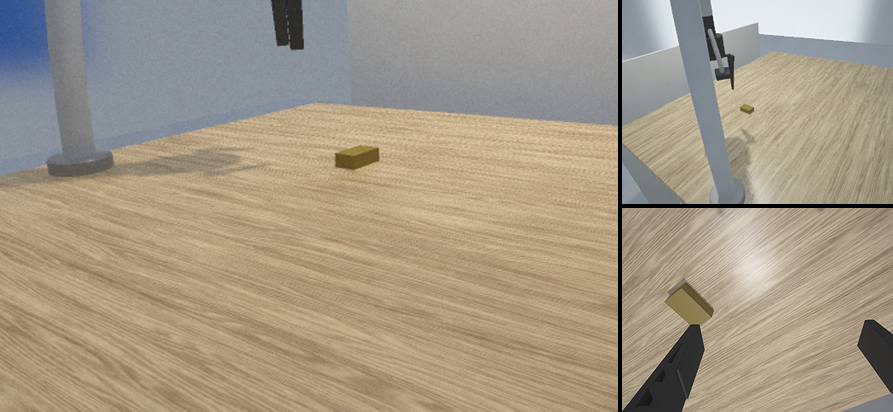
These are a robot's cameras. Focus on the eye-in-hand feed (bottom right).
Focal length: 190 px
**Question:** Checking alignment with the block seen at <690, 305>: does the arm go left or right?
**Answer:** Left.

**Question:** What's the z-distance of the block seen at <690, 305> from the camera? Use cm.
**Answer:** 24.2 cm.

